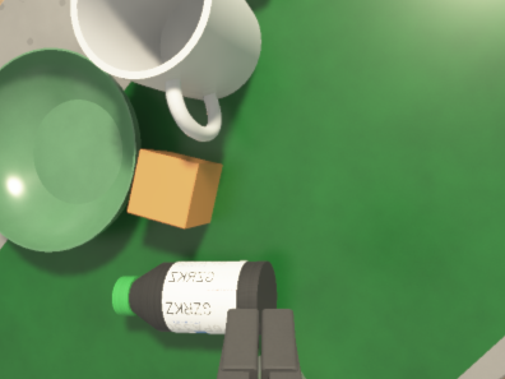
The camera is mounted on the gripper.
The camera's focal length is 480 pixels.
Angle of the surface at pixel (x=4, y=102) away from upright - 40°
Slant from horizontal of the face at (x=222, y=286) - 30°
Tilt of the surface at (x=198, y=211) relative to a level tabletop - 90°
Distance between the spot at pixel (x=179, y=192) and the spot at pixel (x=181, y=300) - 75 millimetres
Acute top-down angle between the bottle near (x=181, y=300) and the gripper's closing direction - 4°
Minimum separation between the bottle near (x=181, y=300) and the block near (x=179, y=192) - 27 millimetres
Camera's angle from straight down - 18°
